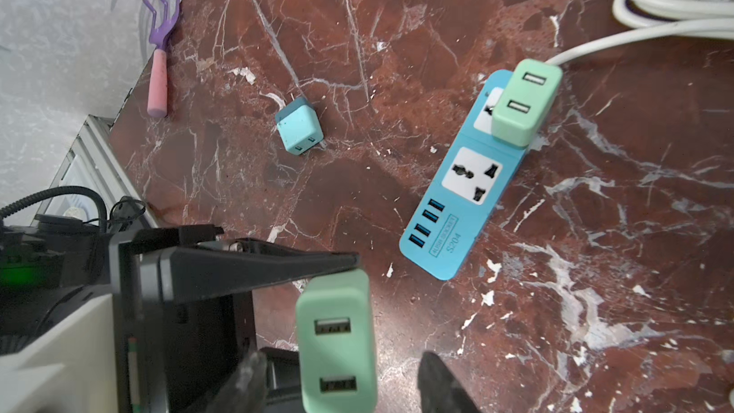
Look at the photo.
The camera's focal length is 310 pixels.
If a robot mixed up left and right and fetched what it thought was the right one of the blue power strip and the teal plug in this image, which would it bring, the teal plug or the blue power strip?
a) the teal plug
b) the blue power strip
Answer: a)
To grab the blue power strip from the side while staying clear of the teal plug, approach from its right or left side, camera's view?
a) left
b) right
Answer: b)
